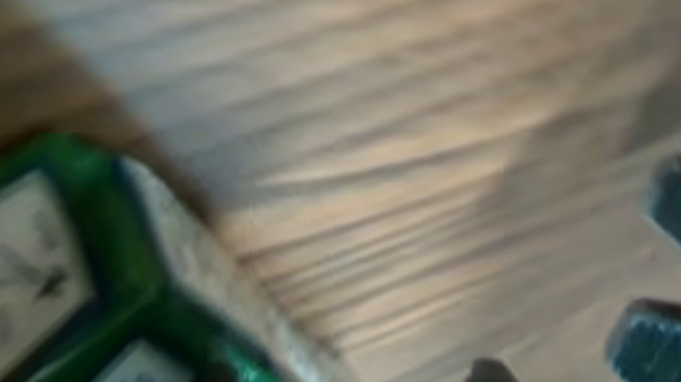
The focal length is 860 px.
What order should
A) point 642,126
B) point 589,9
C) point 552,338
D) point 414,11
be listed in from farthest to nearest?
point 552,338 → point 642,126 → point 589,9 → point 414,11

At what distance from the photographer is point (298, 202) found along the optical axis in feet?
0.45

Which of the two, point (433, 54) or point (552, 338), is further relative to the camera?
point (552, 338)

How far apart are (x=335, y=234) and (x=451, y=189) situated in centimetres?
2.6

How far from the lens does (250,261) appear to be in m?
0.14

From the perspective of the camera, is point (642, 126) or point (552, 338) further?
point (552, 338)

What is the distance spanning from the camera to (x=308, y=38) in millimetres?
115

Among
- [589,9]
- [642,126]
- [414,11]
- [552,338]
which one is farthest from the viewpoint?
[552,338]

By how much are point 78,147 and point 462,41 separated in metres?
0.06

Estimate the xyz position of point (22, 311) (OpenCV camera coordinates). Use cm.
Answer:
(-3.3, 1.2, 9.1)

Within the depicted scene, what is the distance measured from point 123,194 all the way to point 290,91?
0.03m

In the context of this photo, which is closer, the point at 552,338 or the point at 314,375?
the point at 314,375

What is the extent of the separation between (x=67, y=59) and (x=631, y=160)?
136 millimetres

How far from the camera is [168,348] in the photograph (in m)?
0.09

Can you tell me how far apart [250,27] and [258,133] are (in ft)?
0.06

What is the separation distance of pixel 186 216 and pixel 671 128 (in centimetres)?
12.4

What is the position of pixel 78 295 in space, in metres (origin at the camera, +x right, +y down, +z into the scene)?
(-0.027, 0.011, 0.091)

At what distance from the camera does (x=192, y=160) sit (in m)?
0.12

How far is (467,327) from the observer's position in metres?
0.20

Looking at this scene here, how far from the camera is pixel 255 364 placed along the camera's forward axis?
10.6cm

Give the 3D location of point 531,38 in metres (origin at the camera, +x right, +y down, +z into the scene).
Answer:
(0.032, -0.026, 0.143)

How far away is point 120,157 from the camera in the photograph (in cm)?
10.6

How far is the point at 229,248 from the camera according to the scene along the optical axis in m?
0.13
